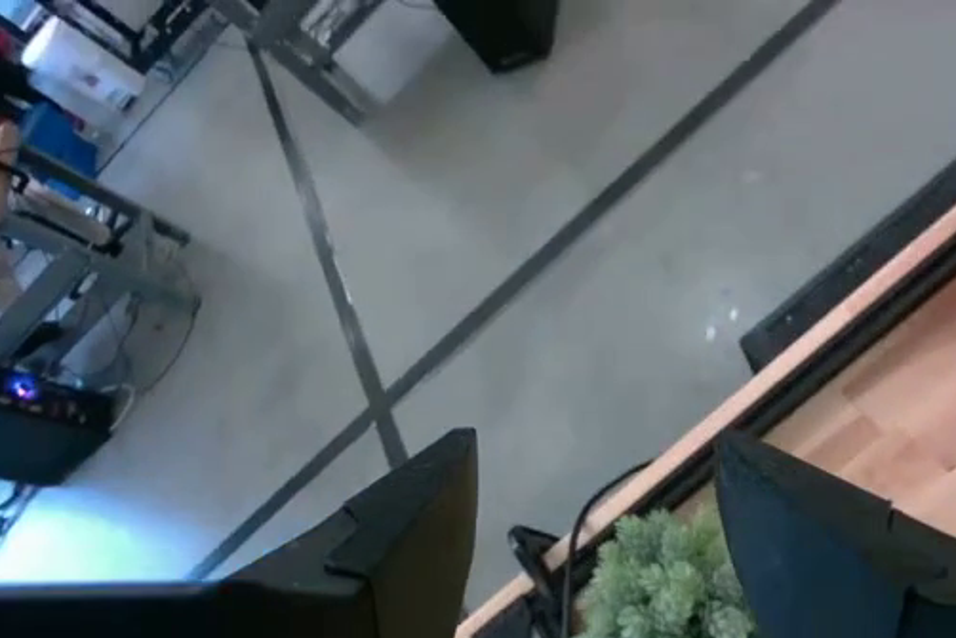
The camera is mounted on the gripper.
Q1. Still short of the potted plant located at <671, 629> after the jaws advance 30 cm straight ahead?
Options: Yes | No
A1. No

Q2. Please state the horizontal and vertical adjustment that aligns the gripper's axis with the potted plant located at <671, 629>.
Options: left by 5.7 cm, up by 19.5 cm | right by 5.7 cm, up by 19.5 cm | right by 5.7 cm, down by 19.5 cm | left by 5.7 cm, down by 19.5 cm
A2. right by 5.7 cm, down by 19.5 cm

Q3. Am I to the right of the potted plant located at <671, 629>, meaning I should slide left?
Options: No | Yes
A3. No

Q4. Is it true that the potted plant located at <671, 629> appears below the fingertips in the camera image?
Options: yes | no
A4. yes

